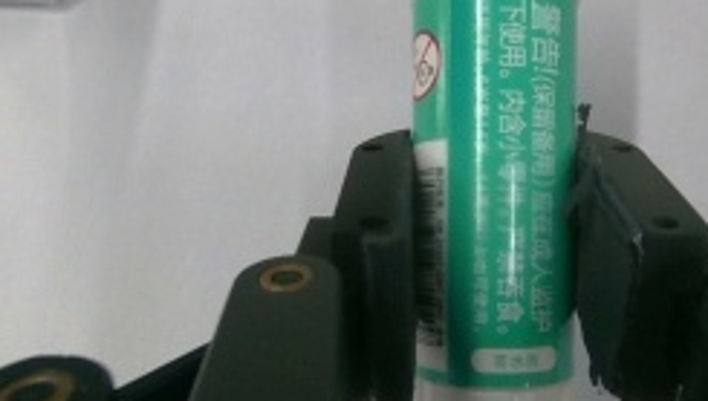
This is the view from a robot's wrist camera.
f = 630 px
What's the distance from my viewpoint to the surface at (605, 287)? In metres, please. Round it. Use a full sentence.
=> In this image, the depth of the surface at (605, 287) is roughly 0.08 metres.
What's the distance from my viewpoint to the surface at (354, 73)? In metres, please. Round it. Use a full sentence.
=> In this image, the depth of the surface at (354, 73) is roughly 0.16 metres.
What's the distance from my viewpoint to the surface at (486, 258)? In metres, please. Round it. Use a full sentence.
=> In this image, the depth of the surface at (486, 258) is roughly 0.09 metres.
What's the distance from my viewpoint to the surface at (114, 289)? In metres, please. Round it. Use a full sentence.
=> In this image, the depth of the surface at (114, 289) is roughly 0.17 metres.
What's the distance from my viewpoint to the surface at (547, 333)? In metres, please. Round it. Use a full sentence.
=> In this image, the depth of the surface at (547, 333) is roughly 0.09 metres.
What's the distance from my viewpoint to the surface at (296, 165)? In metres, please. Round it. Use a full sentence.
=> In this image, the depth of the surface at (296, 165) is roughly 0.16 metres.
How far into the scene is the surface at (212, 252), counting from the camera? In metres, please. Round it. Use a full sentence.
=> From where the picture was taken, the surface at (212, 252) is about 0.16 metres away.
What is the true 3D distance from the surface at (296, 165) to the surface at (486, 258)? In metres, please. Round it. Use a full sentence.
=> The distance separating the surface at (296, 165) and the surface at (486, 258) is roughly 0.08 metres.
